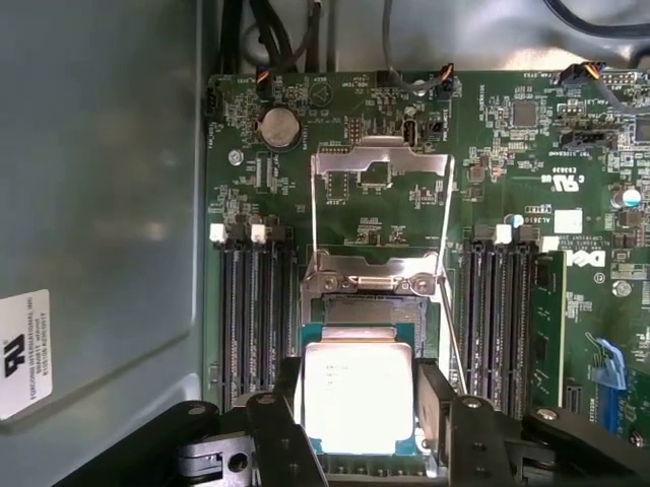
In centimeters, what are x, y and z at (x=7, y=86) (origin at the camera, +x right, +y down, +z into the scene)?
(-7.1, -3.6, 8.8)

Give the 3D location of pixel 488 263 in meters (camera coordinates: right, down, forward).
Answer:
(0.080, 0.007, 0.197)

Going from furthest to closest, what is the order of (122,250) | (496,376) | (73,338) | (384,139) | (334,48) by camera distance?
(334,48), (496,376), (384,139), (122,250), (73,338)

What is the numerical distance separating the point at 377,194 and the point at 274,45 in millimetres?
101

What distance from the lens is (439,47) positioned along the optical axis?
0.215m

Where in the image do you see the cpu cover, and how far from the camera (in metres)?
[381, 157], 0.171 metres

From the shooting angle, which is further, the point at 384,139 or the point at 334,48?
the point at 334,48

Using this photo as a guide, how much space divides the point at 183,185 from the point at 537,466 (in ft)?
0.575

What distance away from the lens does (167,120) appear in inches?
6.82

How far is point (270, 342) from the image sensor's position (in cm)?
20.8

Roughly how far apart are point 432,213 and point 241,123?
10.9cm

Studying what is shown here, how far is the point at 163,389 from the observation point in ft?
0.583

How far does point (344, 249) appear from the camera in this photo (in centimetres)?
20.6

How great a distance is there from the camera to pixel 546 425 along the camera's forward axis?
99 millimetres

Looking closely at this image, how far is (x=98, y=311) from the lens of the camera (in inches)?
5.16

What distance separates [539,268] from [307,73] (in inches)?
5.88

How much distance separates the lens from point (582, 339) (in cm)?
19.8

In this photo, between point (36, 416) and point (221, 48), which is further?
point (221, 48)
